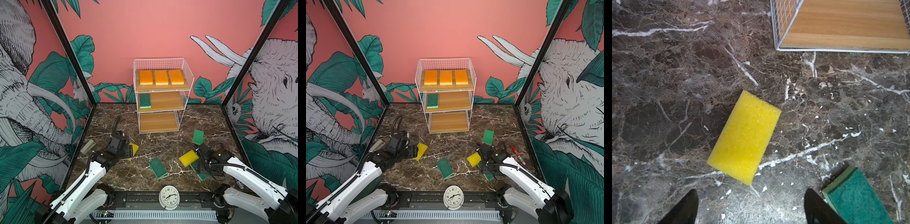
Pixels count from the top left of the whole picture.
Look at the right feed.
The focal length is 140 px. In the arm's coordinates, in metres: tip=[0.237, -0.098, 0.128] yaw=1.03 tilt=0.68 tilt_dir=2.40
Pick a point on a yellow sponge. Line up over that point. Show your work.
Yellow sponge: at (744, 138)
Where the gripper would land: (737, 172)
Error right in the image ≈ 0.009 m
Error up in the image ≈ 0.045 m
Image right, in the arm's axes = (cos(yaw), sin(yaw)) = (cos(1.03), sin(1.03)) = (0.515, 0.857)
Image up, in the arm's axes = (-sin(yaw), cos(yaw)) = (-0.857, 0.515)
Move = error right · image right + error up · image up = 0.009 · (0.515, 0.857) + 0.045 · (-0.857, 0.515) = (-0.034, 0.031) m
New position = tip + move = (0.237, -0.098) + (-0.034, 0.031) = (0.203, -0.067) m
Distance to move = √((-0.034)² + 0.031²) = 0.046 m
Lined up to begin with (within 0.02 m)? 0.046 ≥ 0.02, so no
